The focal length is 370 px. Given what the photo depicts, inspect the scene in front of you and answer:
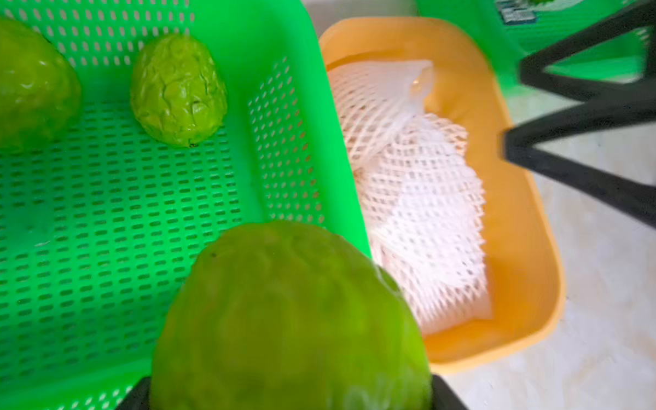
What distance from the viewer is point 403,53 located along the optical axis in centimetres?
32.8

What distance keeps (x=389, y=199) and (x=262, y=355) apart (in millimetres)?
238

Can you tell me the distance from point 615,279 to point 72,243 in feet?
1.62

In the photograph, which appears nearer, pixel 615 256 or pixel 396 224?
pixel 396 224

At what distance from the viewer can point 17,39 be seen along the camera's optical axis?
7.25 inches

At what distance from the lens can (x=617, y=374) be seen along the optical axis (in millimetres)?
380

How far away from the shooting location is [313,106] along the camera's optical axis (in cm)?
21.7

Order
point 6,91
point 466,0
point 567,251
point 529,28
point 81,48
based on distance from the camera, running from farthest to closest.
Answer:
point 529,28, point 567,251, point 466,0, point 81,48, point 6,91

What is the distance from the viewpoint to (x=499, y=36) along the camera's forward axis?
29.2 centimetres

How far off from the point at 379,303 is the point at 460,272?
0.803 feet

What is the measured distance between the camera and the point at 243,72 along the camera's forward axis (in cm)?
27.0

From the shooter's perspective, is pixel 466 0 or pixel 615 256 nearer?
pixel 466 0

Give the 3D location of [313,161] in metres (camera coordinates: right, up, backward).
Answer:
(-0.009, 0.024, -0.216)

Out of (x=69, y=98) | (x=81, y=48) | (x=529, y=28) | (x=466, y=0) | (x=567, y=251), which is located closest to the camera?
(x=69, y=98)

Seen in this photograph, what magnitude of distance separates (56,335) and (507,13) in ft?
1.73

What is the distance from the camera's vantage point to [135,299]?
23.7 centimetres

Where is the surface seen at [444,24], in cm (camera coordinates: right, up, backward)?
(9.5, 14.1, -31.4)

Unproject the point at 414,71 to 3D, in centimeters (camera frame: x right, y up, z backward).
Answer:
(6.2, 9.2, -27.6)

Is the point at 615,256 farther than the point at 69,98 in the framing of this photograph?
Yes

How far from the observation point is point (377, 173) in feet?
0.99

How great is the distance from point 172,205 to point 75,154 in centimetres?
7.5

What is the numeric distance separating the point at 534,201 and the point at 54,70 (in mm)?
342

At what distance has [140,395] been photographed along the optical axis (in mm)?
82
